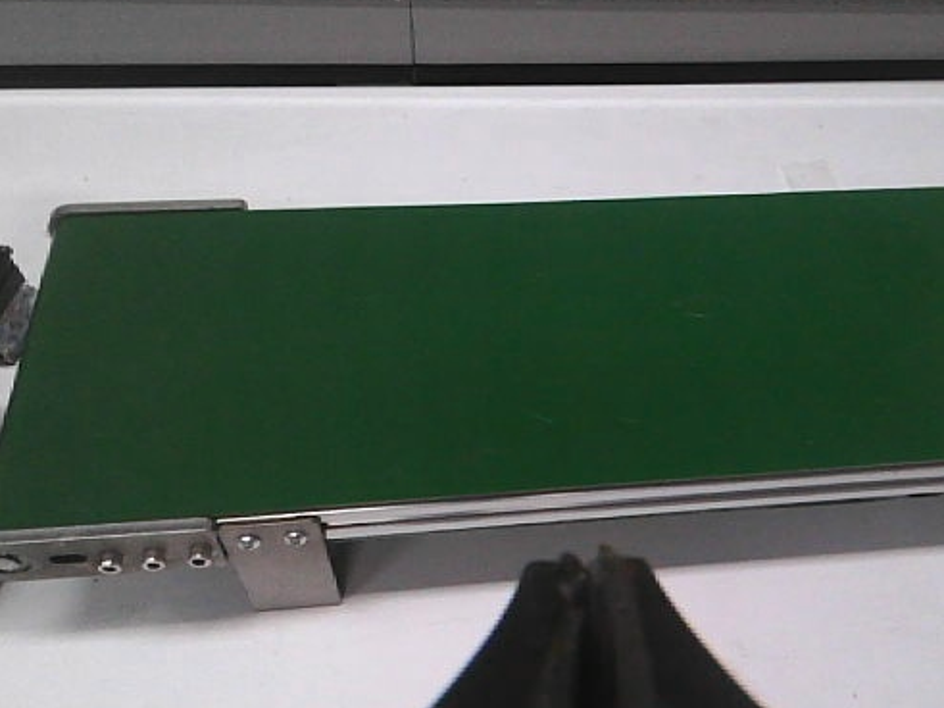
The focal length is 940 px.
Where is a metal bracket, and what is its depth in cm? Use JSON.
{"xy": [281, 558], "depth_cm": 33.8}
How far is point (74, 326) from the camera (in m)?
0.361
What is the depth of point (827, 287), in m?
0.403
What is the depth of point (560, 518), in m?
0.346
